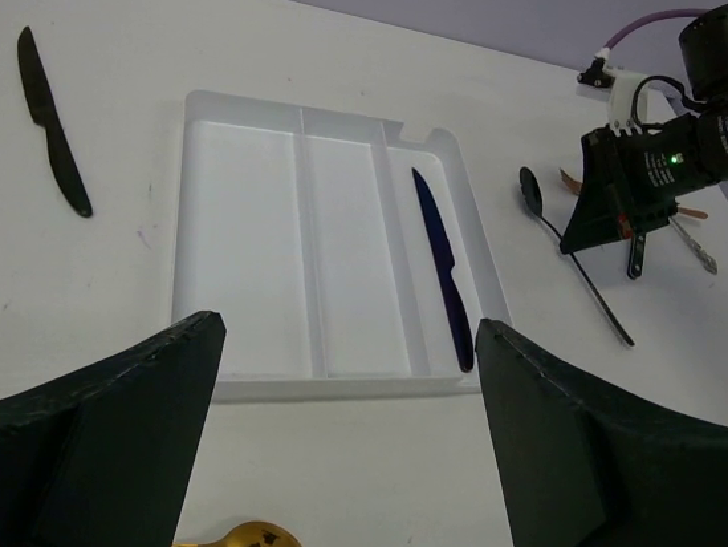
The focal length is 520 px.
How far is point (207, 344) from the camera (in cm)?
13.9
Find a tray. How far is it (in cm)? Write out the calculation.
Location: (304, 242)
Edges: (176, 244), (492, 263)
Size in pixels = √((492 - 176)² + (263 - 244)²) = 317 px
Physical size ≈ 26.7 cm
Distance from the camera = focal length × physical size / size in pixels = 520 × 26.7 / 317 = 43.8 cm
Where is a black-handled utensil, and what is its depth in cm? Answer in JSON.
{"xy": [36, 85], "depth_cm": 42.9}
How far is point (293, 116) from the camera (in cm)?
48.3
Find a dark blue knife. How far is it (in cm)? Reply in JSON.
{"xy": [442, 252], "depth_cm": 48.1}
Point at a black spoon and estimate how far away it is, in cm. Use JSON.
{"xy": [531, 189], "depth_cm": 55.4}
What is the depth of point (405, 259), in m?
0.46
